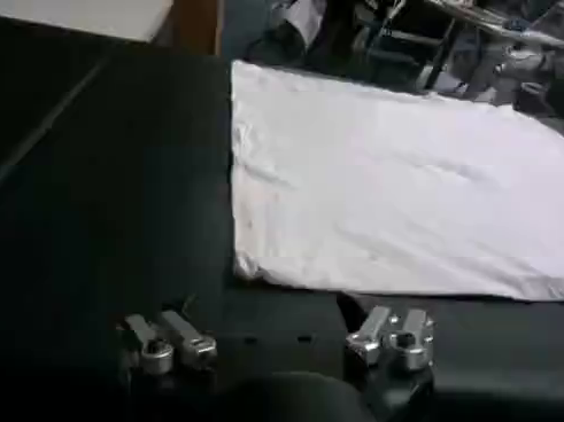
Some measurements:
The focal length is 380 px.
pixel (356, 198) distance from lens: 16.1 inches
pixel (353, 259) observed depth: 13.2 inches
distance from camera to pixel (77, 292): 9.7 inches
d(pixel (497, 225), pixel (77, 292)): 16.0 inches
farther target (pixel (381, 288), pixel (85, 256)): Pixel (381, 288)
pixel (497, 225) distance from lens: 16.5 inches
distance from pixel (356, 198) to pixel (255, 265): 6.1 inches
